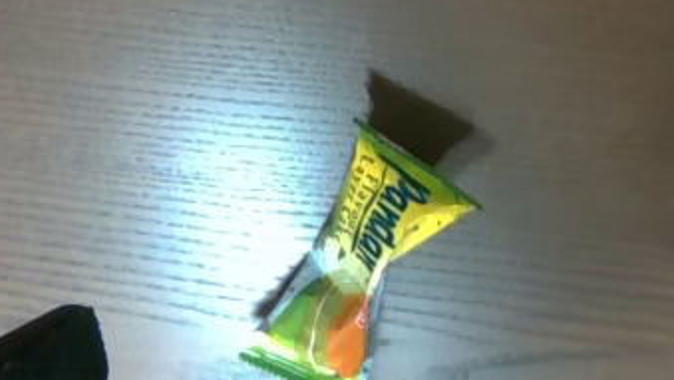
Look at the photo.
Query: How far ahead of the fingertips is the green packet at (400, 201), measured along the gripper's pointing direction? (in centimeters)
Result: 12.7 centimeters
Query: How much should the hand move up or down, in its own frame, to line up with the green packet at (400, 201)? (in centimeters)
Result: down: 5.9 centimeters
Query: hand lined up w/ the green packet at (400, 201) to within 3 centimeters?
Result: no
